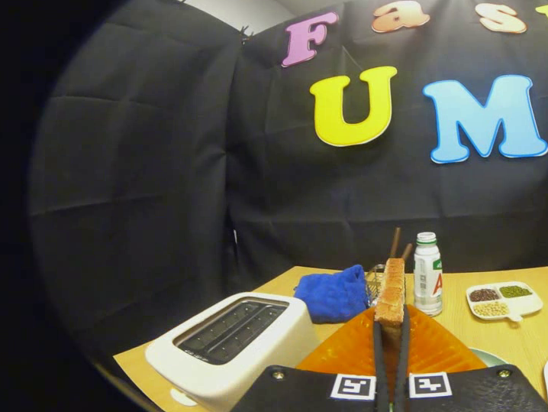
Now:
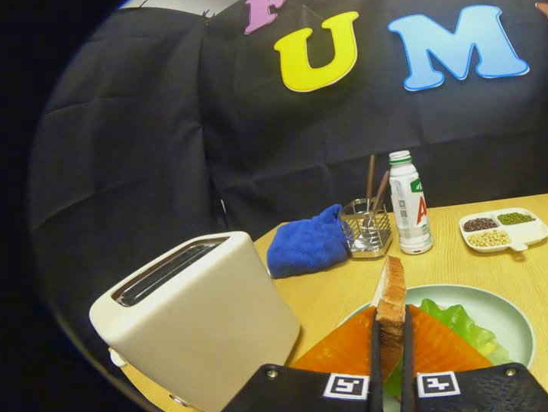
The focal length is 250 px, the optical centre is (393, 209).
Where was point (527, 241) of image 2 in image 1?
[523, 312]
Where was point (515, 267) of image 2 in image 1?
[510, 333]
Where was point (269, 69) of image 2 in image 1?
[303, 113]
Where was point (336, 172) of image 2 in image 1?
[356, 230]
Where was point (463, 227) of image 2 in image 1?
[470, 296]
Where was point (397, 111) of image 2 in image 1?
[421, 181]
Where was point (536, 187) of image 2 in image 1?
[535, 258]
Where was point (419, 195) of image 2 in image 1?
[438, 272]
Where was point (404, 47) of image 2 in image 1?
[436, 116]
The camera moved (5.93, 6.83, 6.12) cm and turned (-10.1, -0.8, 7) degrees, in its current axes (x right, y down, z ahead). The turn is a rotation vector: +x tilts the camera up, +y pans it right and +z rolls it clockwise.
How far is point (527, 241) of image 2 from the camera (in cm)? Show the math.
Same point in image 1: (523, 312)
Lens distortion: too large to triangulate
Depth: about 37.8 cm
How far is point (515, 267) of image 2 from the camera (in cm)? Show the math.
Same point in image 1: (510, 333)
Lens distortion: too large to triangulate
Depth: about 33.4 cm
